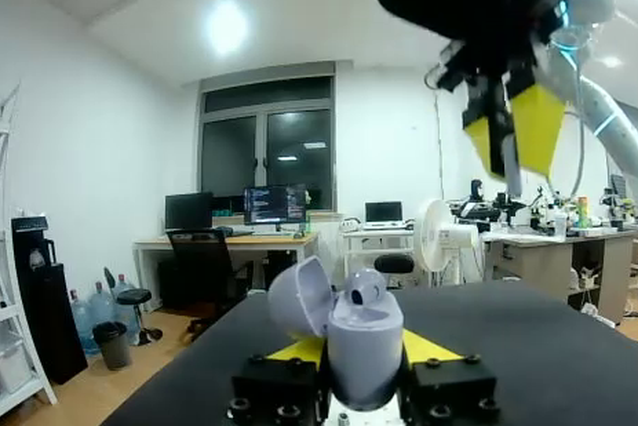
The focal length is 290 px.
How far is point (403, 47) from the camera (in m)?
2.422
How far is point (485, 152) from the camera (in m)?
0.143
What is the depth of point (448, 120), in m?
2.784
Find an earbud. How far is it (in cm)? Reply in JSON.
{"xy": [367, 284], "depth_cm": 9.9}
